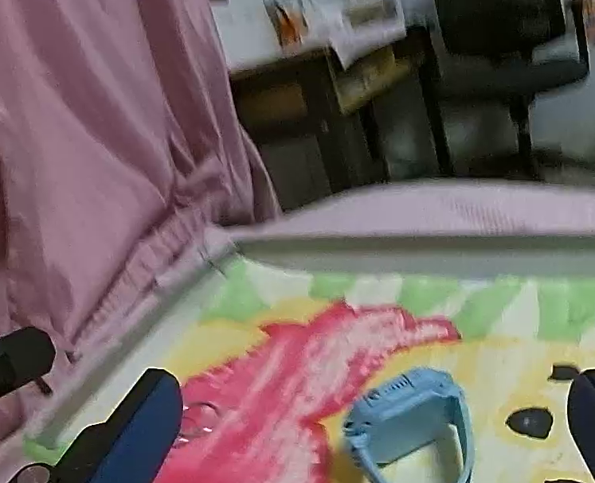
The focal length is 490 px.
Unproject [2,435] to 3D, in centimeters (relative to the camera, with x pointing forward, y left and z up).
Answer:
(41.5, 31.5, -19.8)

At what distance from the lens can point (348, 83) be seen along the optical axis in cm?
107.6

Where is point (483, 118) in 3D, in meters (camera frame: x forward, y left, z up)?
(1.893, -0.767, 0.520)

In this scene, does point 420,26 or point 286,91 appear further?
point 420,26

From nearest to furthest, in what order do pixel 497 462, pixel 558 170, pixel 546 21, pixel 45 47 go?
pixel 497 462 < pixel 45 47 < pixel 546 21 < pixel 558 170

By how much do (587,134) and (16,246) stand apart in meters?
2.002

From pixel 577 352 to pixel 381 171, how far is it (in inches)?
75.10

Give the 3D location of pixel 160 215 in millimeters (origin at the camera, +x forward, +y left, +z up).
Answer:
(866, 250, 47)

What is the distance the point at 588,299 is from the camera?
268mm

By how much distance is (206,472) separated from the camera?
229mm

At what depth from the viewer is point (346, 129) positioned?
1005 millimetres

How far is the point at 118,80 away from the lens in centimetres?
79.0

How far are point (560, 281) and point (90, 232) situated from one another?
2.222 ft

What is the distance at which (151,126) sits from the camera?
0.845 m

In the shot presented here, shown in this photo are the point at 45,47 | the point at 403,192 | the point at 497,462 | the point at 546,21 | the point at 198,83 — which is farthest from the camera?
the point at 546,21

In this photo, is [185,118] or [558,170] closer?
[185,118]

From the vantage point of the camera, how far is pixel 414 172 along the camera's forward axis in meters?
2.105

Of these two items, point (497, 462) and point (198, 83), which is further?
point (198, 83)

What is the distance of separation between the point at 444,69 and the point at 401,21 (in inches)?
14.27

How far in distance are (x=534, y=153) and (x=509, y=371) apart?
155.4cm

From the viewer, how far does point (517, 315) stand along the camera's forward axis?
0.907 feet

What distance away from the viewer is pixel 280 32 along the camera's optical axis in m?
1.537

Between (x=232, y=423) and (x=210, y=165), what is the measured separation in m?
0.751
